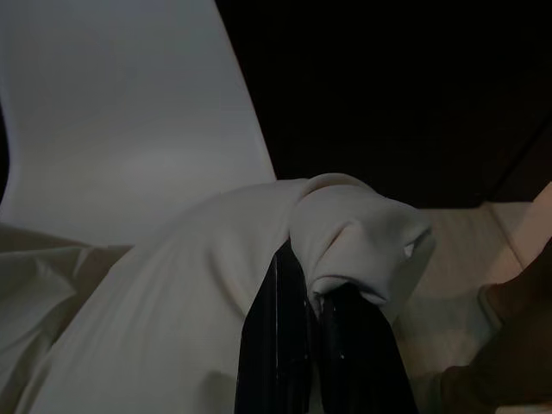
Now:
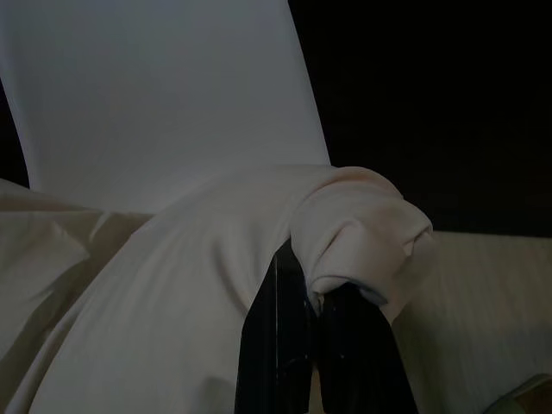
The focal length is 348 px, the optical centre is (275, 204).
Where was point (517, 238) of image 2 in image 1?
[442, 210]
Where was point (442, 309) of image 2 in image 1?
hidden
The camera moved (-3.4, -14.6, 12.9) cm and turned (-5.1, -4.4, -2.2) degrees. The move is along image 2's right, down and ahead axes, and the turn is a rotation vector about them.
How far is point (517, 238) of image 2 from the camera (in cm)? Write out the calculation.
Same point in image 1: (442, 210)
Lens distortion: small
Corrected for the turn = (442, 210) rotated by (5.1, 4.4, 2.2) degrees = (477, 186)
Parallax in y = 186 - 238 = -52 px
Pixels from centre = 186 - 204 = -18 px
Depth = (focal length * move down - pixels from centre * move ahead) / parallax = (348 * (-14.6) - (-18) * 12.9) / (-52) = (-5080.8 - (-232.2)) / (-52) = -4848.6 / (-52) = 93.2 cm
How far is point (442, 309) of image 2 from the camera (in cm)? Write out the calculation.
Same point in image 1: hidden, so can't triangulate
Estimated depth: about 85.1 cm
